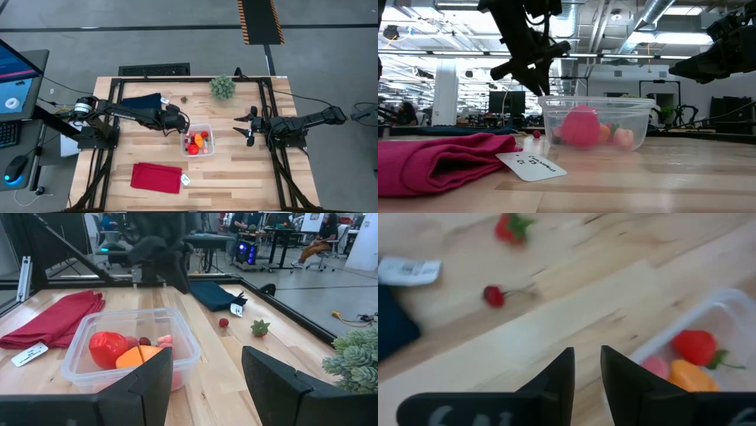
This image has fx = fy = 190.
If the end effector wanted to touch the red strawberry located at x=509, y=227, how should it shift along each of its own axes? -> Left 7.4 cm, up 8.1 cm, forward 12.9 cm.
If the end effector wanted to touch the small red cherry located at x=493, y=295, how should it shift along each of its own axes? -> Left 8.7 cm, up 1.4 cm, forward 9.5 cm.
